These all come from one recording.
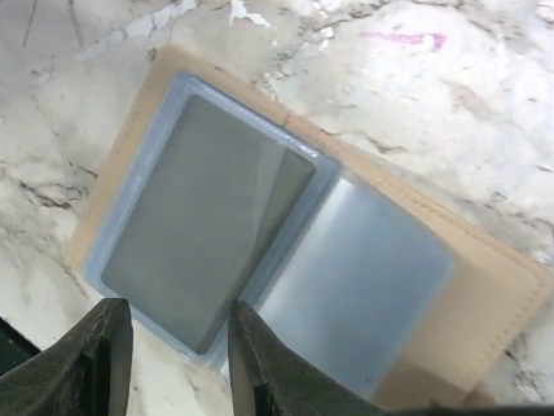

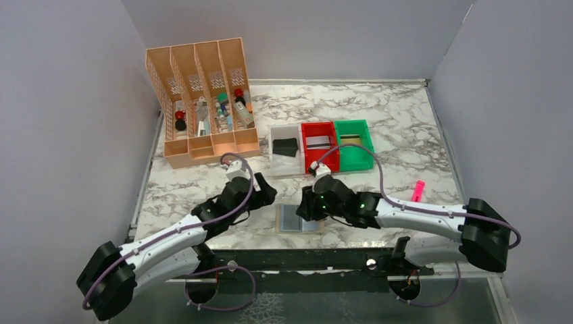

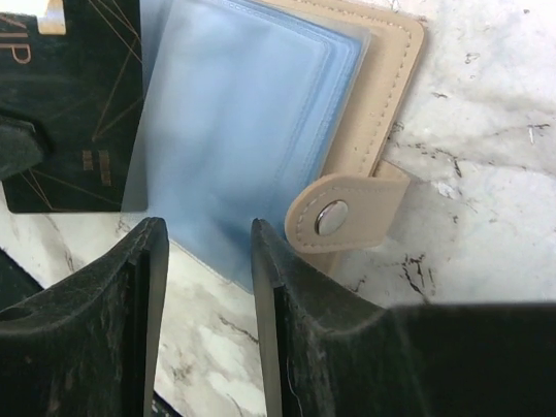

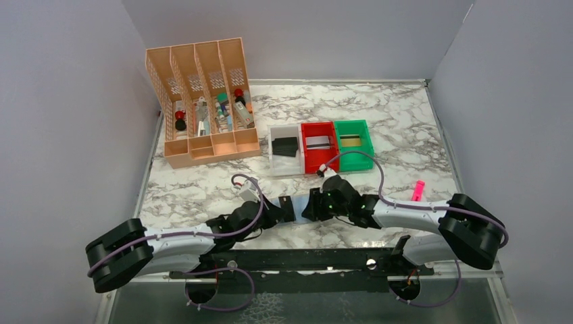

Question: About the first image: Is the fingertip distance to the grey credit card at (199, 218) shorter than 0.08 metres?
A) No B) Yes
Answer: B

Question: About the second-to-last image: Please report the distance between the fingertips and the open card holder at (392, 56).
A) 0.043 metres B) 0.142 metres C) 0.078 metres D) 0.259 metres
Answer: C

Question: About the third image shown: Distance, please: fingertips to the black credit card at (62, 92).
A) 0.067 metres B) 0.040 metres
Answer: A

